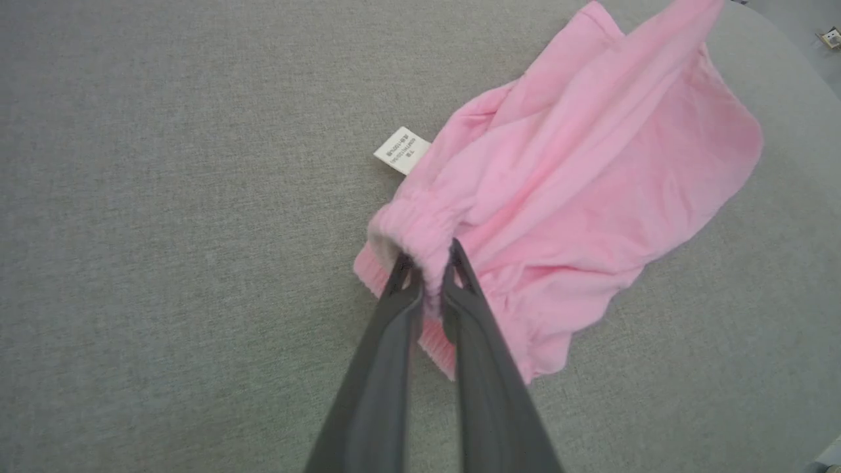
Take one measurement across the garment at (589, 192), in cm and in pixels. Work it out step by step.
Real span ~ 14.5 cm
Edge pixels: (488, 91), (655, 257)
Span in pixels = sqrt((655 - 488)**2 + (257 - 91)**2) = 235 px
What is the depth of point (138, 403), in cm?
12.8
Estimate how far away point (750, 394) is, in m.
0.195
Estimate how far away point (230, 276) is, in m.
0.150
